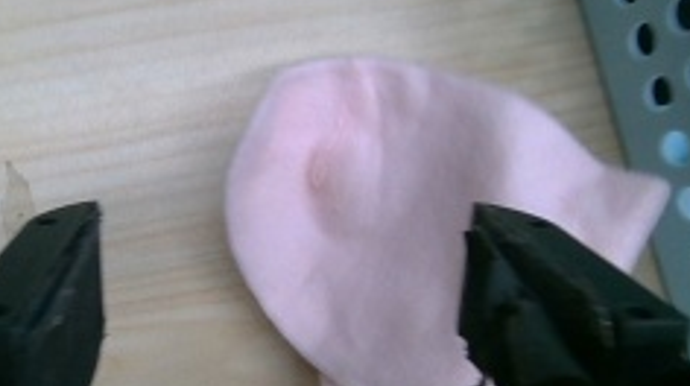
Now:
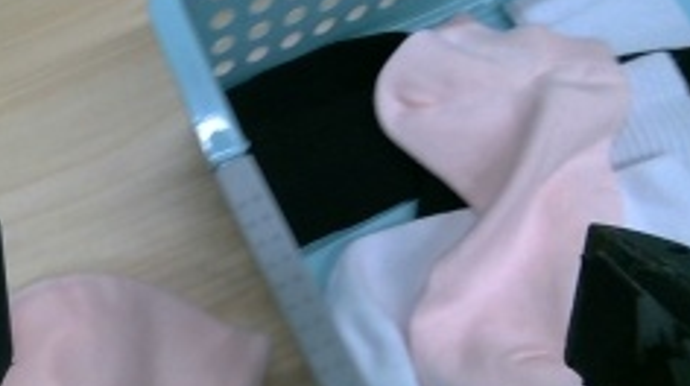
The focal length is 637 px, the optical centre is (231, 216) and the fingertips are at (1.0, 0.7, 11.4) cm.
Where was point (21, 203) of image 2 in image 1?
out of view
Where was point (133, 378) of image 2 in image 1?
[441, 204]
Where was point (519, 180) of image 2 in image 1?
out of view
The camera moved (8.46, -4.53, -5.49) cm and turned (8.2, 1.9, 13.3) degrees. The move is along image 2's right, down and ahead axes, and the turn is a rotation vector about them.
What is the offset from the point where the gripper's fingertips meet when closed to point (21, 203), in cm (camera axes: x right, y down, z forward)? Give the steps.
Match in image 1: out of view, so can't triangulate
Depth ≈ 25.7 cm
Right of the camera = (x - centre x) × depth / focal length = (21 - 231) × 25.7 / 637 = -8.5 cm
Down from the camera = (y - centre y) × depth / focal length = (203 - 216) × 25.7 / 637 = -0.5 cm
Offset = (right, down, depth) - fingertips = (-8.5, -0.5, 25.7) - (1.0, 0.7, 11.4) = (-9.5, -1.2, 14.3) cm
If I closed now, would that point be between the fingertips? no
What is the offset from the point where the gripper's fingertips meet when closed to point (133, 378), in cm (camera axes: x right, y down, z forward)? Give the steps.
Match in image 1: (441, 204)
Lens distortion: small
Corrected for the turn = (441, 204) rotated by (-8.2, -1.9, -13.3) degrees = (421, 249)
Disparity in x = 421 - 133 = 288 px
Pixels from centre = 421 - 231 = 190 px
Depth = (focal length × move right - pixels from centre × move ahead) / disparity = (637 × 8.46 - 190 × (-5.49)) / 288 = (5389.02 - (-1043.1)) / 288 = 6432.12 / 288 = 22.3 cm
Right of the camera = (x - centre x) × depth / focal length = (133 - 231) × 22.3 / 637 = -3.4 cm
Down from the camera = (y - centre y) × depth / focal length = (378 - 216) × 22.3 / 637 = 5.7 cm
Offset = (right, down, depth) - fingertips = (-3.4, 5.7, 22.3) - (1.0, 0.7, 11.4) = (-4.4, 5.0, 10.9) cm
If I closed now, would that point be between the fingertips? no
